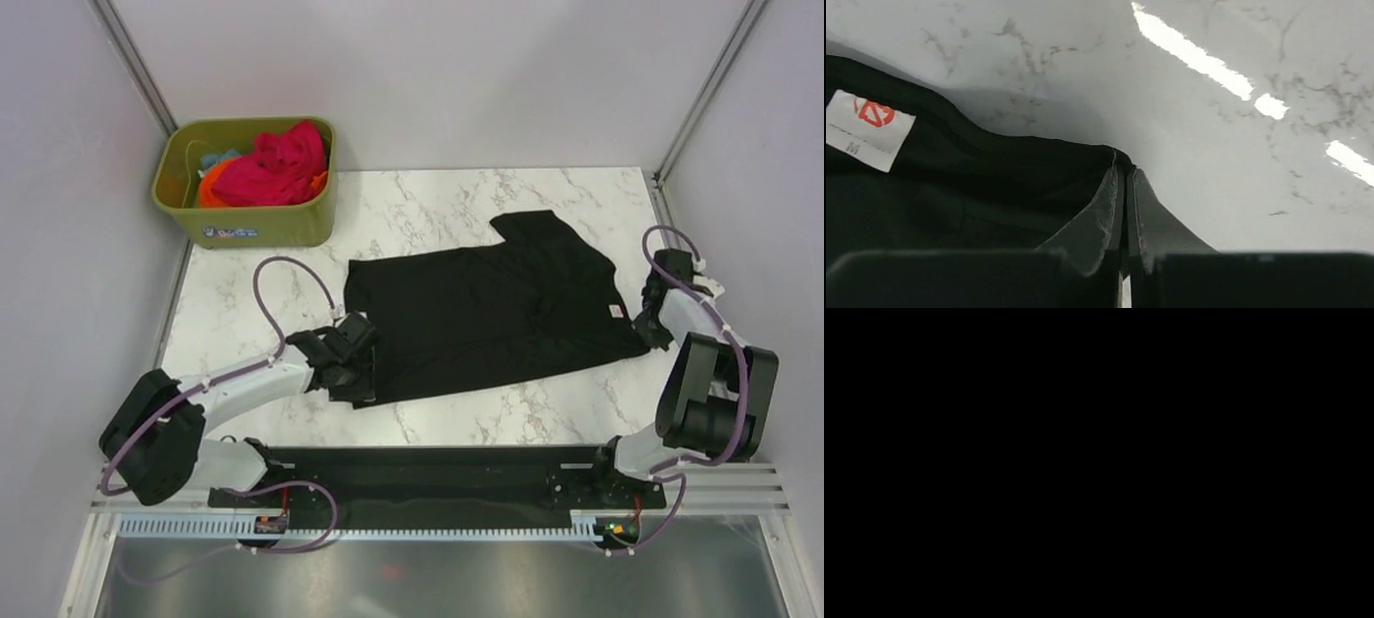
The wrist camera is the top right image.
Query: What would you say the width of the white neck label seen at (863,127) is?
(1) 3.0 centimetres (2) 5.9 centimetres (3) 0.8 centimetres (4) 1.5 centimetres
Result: (1)
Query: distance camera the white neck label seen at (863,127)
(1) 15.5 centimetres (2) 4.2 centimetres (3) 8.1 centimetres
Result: (1)
